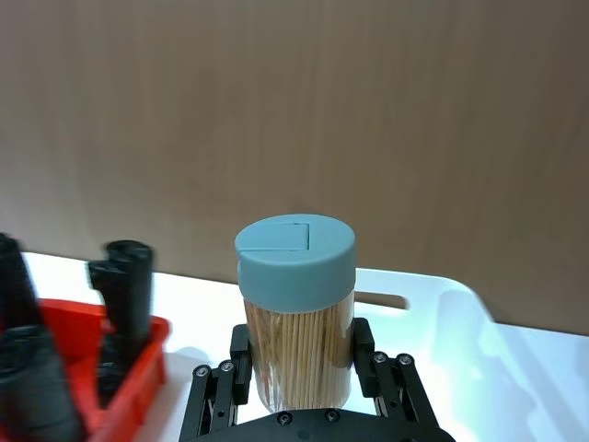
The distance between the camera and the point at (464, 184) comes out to 42.7 cm.
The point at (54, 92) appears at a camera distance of 45.4 cm.
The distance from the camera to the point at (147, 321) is 33.6 cm.
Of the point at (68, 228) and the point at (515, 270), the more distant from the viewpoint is the point at (68, 228).
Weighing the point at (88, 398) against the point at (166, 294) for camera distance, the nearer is the point at (88, 398).
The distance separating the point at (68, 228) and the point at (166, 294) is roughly 18.8 cm.
